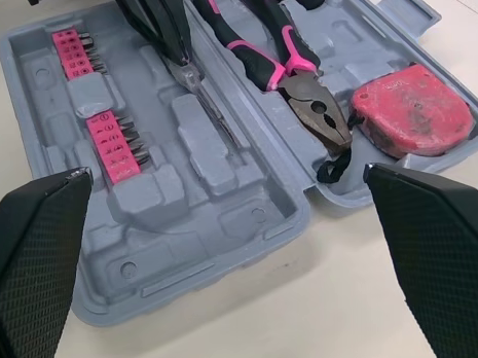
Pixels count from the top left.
Looking at the tool case at (214, 202) and the pliers at (292, 75), the one further back is the pliers.
The scuffed red tape measure at (412, 114) is approximately 2.3 inches in width.
The camera sees the scuffed red tape measure at (412, 114) at a depth of 9.1 inches.
